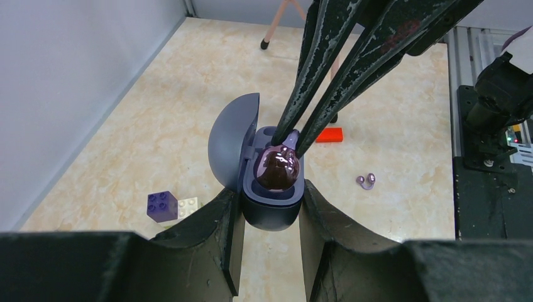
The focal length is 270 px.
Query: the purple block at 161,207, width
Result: Approx. 1.7 inches.
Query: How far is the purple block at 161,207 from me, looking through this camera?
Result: Approx. 15.2 inches.
